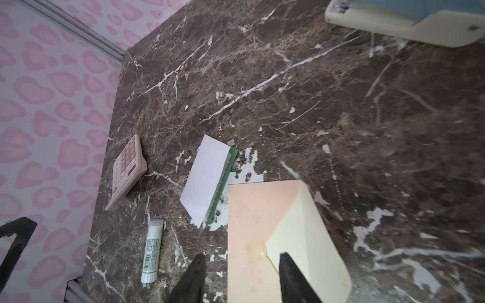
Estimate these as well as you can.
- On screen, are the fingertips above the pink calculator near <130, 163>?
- no
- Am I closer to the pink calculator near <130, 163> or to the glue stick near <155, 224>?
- the glue stick
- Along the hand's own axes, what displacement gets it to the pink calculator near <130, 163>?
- 255 mm left / 113 mm down / 284 mm forward
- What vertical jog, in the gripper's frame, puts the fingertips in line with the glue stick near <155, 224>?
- 168 mm down
